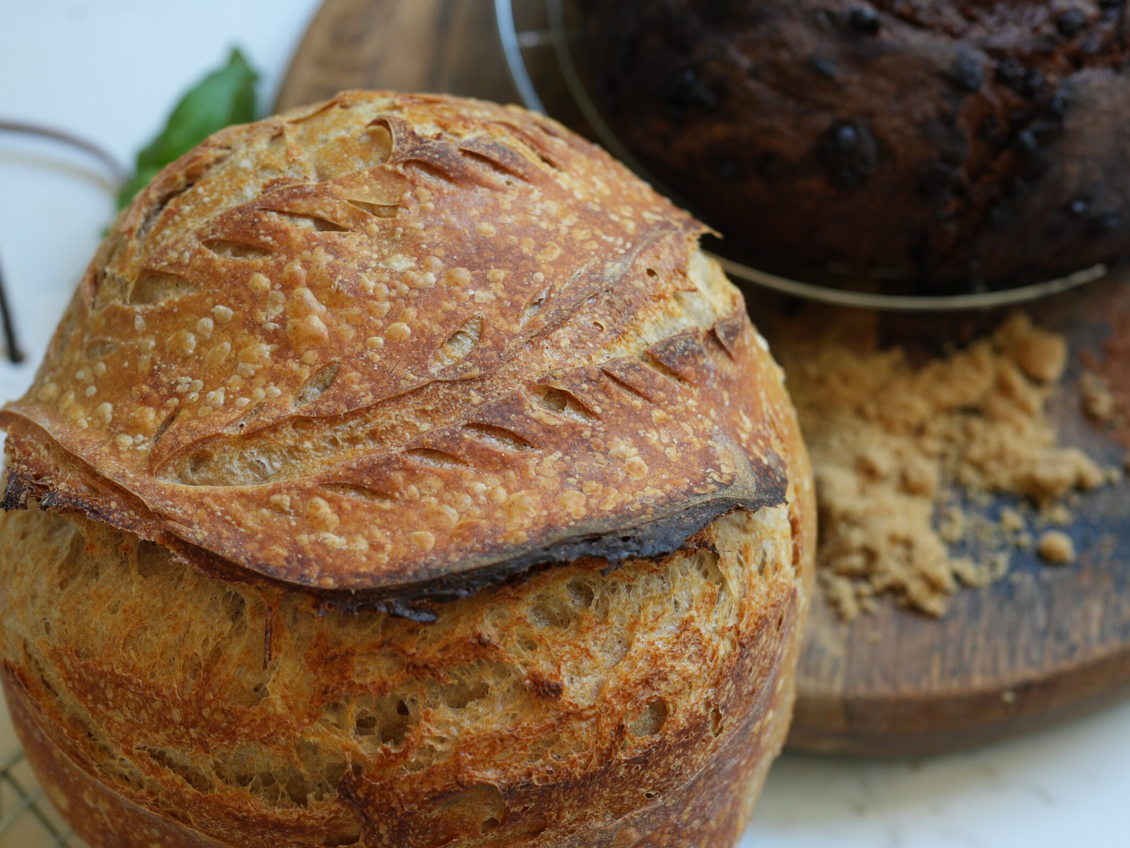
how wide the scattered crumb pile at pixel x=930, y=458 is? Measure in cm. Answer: 9.8 cm
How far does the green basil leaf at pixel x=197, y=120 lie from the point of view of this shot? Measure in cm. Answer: 49.0 cm
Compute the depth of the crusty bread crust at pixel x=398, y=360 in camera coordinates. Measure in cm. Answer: 34.0 cm
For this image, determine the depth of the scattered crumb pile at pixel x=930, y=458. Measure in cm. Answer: 46.0 cm
